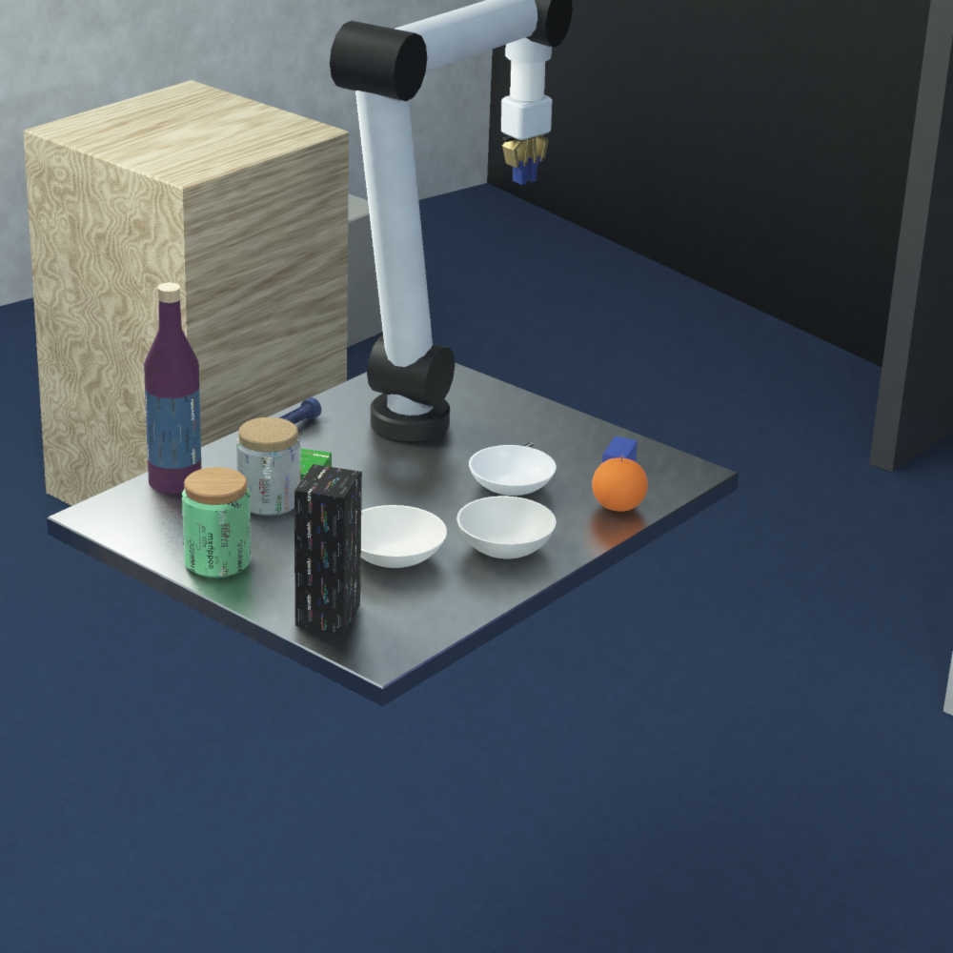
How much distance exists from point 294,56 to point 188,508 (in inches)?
132.12

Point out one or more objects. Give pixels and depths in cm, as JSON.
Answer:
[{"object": "bowl", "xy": [399, 536], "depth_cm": 306.5}, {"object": "jar", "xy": [270, 463], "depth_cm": 307.2}]

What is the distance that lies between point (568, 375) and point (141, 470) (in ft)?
4.280

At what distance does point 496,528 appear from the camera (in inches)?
121.74

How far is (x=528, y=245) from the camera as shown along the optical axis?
6.269m

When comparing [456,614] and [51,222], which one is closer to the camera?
[456,614]

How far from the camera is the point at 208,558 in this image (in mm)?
2943

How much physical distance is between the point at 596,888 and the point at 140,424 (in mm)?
1459

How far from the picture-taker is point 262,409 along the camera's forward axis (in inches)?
182.68

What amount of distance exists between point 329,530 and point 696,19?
3.362 m

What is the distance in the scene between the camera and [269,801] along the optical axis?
12.895 ft

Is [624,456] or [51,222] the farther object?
[51,222]

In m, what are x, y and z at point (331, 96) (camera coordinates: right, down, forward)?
(-0.403, -1.054, 6.196)

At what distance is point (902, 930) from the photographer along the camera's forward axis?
3.680 meters

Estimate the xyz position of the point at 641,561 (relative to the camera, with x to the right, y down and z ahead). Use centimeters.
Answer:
(35.0, 18.0, 472.3)

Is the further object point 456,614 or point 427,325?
point 427,325

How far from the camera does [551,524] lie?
10.010 ft

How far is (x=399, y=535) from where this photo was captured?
306.6 cm
